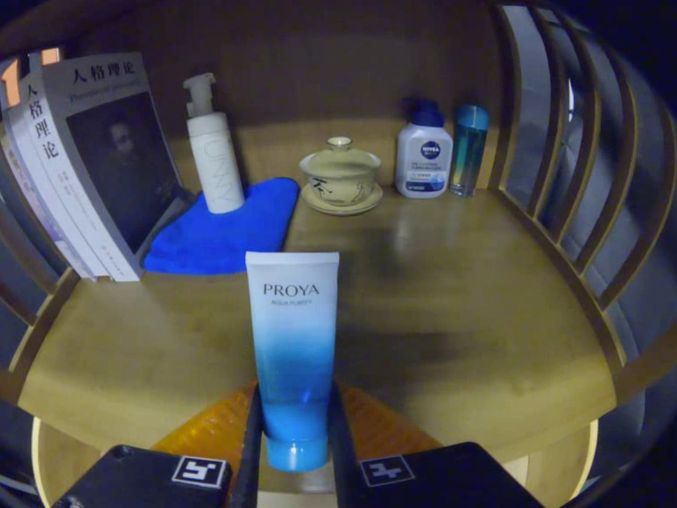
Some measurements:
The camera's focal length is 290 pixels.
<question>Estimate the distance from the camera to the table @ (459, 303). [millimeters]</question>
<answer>202 millimetres</answer>
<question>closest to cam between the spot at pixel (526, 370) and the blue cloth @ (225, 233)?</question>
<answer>The spot at pixel (526, 370)</answer>
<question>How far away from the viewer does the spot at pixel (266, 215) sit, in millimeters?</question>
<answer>272 millimetres</answer>
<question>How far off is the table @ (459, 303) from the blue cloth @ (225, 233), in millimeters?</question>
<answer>213 millimetres</answer>
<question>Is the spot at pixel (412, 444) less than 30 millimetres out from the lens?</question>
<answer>No</answer>
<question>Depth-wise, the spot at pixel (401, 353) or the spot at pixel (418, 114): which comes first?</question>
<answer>The spot at pixel (401, 353)</answer>
